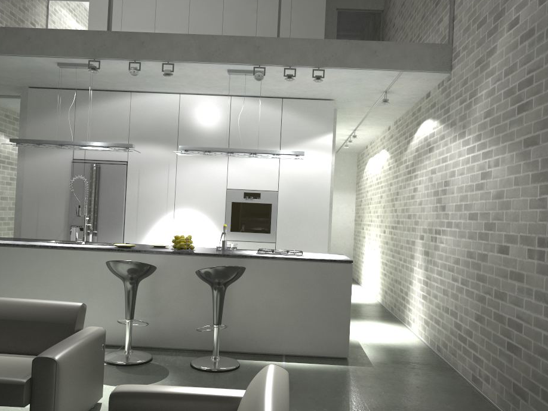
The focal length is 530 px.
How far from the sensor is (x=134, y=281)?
478 cm

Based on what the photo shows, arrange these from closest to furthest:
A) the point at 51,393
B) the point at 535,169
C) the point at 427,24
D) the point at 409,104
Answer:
the point at 51,393 < the point at 535,169 < the point at 427,24 < the point at 409,104

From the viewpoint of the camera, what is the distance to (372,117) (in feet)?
27.5

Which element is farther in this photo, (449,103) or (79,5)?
(79,5)

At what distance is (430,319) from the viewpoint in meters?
5.99

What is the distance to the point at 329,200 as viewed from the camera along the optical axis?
7.16 m

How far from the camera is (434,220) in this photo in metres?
6.02

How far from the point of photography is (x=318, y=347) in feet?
17.1

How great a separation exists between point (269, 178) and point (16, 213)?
3.51 meters

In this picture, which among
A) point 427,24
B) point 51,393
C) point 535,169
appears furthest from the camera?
point 427,24

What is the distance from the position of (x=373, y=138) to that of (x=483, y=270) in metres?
6.29

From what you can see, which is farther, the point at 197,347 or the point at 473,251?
the point at 197,347

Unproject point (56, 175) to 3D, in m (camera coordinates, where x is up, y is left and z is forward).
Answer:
(0.41, 2.98, 7.23)

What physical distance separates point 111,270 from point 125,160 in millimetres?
2815

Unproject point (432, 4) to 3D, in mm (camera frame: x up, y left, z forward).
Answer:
(2478, -1955, 6579)

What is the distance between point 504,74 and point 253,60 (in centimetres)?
258

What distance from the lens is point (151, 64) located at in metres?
5.91

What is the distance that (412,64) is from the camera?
5671 mm

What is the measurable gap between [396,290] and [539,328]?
14.4 feet

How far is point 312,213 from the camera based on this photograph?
716 cm

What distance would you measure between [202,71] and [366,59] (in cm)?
186

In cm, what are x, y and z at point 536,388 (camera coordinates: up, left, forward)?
(-119, -172, 346)

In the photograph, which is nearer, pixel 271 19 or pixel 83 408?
pixel 83 408
